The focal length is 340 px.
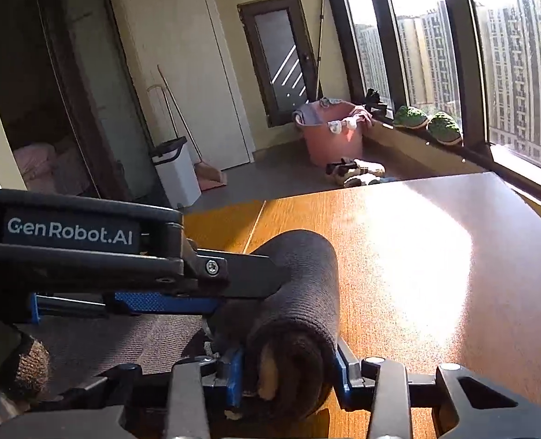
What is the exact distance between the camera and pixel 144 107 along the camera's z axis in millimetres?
2106

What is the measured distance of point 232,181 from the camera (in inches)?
84.73

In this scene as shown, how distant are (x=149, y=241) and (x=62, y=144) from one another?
211.0cm

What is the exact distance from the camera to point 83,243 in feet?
0.290

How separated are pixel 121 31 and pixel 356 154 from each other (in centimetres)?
172.9

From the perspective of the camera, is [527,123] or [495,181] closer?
[495,181]

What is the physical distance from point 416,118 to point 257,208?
1.455 meters

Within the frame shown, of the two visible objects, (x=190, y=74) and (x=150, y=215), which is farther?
(x=190, y=74)

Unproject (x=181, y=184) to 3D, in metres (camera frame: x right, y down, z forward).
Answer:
(-0.493, -0.203, 1.882)

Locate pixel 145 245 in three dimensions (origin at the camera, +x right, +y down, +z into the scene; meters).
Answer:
(-0.038, 0.007, 0.100)

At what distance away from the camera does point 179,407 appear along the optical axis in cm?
6.6

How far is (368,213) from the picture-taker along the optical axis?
0.334 m

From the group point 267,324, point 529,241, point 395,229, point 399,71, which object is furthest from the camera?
point 399,71

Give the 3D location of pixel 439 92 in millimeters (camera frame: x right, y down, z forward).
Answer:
(762, -606, 1387)

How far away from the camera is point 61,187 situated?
1.807m

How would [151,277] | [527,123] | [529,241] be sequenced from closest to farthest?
[151,277] → [529,241] → [527,123]

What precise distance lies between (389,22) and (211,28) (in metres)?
1.119

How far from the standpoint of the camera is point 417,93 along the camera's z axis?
1.576m

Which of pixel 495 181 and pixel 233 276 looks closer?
pixel 233 276

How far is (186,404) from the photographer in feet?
0.222

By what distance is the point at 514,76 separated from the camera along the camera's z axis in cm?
91.4

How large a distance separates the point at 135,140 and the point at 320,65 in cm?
132.5

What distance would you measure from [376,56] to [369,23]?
0.217 m
